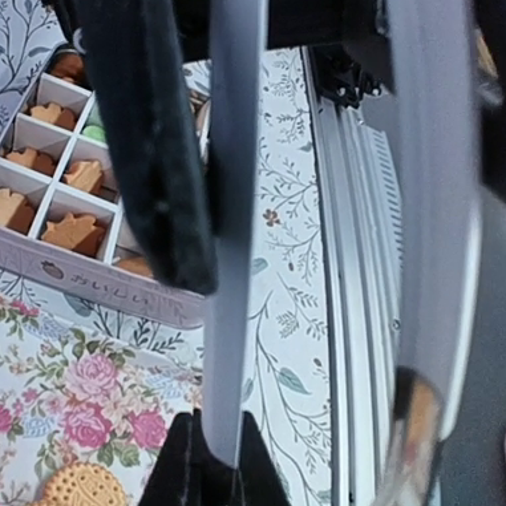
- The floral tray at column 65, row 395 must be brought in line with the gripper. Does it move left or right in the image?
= right
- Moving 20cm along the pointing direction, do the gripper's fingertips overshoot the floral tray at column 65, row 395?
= yes
